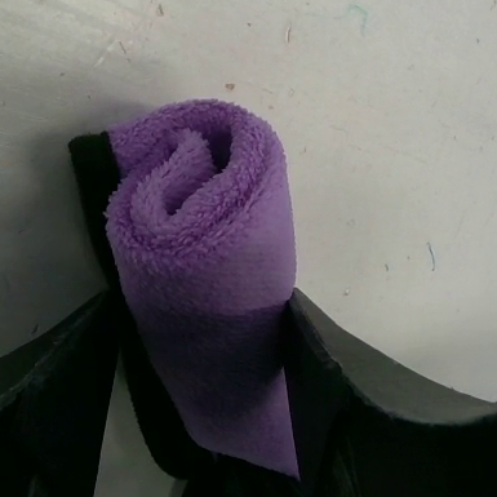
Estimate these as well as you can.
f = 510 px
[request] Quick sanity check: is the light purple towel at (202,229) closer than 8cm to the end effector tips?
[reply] yes
